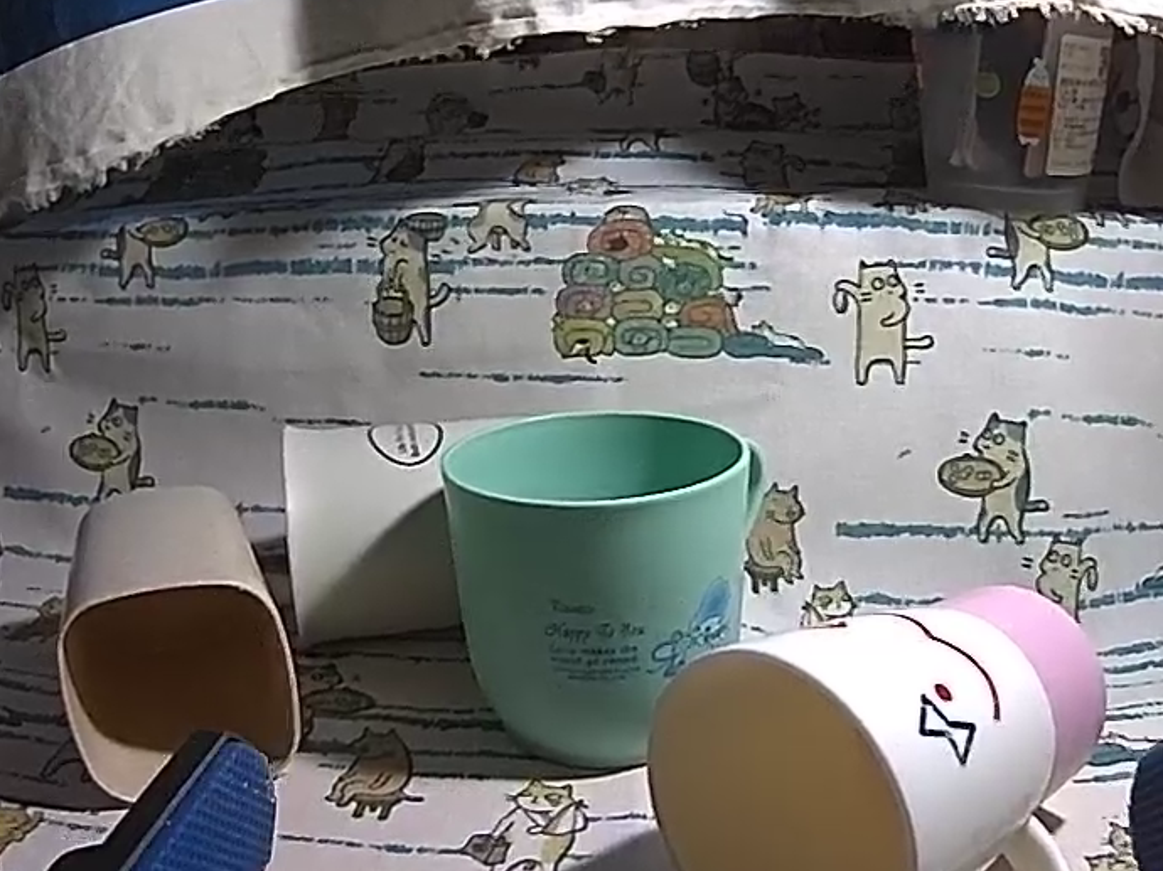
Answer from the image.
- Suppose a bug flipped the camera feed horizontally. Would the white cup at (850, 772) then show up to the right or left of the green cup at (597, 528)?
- Left.
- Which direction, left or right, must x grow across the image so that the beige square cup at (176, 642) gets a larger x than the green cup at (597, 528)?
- Left.
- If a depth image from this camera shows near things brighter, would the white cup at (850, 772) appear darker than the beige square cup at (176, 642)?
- No.
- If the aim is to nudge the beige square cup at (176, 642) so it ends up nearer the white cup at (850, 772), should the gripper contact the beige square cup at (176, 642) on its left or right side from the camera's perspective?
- Left.
